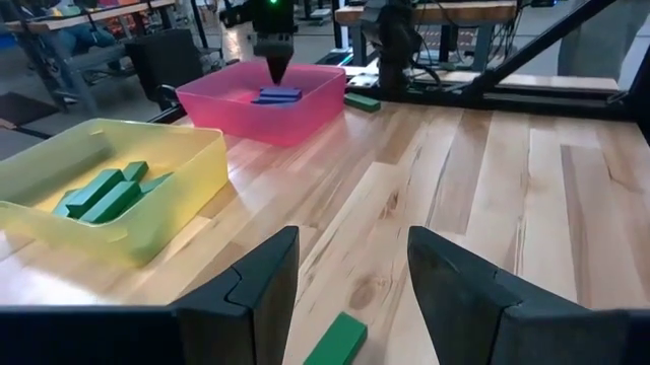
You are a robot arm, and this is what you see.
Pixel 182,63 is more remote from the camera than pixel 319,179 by 290 centimeters.
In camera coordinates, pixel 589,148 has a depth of 42 centimeters.
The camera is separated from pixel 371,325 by 26 centimeters.
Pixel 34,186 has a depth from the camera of 44 centimeters.
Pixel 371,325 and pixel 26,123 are 420 centimeters apart.
